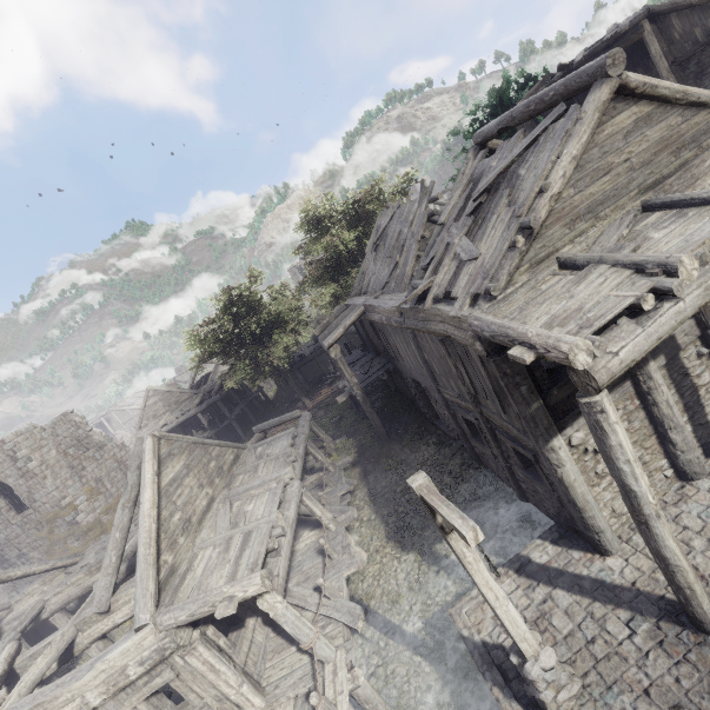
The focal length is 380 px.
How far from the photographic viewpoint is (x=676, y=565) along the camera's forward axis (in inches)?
228

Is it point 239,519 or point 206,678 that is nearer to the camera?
point 206,678

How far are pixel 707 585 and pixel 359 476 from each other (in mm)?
12069

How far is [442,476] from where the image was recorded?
1454cm

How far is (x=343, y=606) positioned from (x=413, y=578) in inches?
115

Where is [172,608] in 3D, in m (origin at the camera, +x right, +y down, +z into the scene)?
(-3.95, 5.48, 8.39)

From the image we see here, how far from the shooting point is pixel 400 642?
1046cm

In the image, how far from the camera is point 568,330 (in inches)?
227

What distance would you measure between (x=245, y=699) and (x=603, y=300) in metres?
10.9

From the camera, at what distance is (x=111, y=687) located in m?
8.39

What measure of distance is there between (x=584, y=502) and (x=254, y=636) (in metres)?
8.87

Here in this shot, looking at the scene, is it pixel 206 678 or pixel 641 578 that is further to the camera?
pixel 206 678

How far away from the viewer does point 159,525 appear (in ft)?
33.4

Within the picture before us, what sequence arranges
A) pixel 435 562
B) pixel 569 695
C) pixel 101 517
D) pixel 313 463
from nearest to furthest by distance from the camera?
pixel 569 695 → pixel 435 562 → pixel 313 463 → pixel 101 517

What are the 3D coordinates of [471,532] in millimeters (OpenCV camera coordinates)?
(1307, 1982, 4238)

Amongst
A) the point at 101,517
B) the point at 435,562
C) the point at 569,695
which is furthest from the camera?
the point at 101,517

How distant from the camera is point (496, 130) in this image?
1026 centimetres

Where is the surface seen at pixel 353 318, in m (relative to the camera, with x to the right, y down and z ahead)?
(-0.04, -1.59, 16.23)

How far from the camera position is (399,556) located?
1274cm

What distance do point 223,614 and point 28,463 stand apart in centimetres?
2173

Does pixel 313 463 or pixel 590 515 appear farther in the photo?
pixel 313 463

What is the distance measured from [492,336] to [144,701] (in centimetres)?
1079

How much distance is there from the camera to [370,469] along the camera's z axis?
16995mm
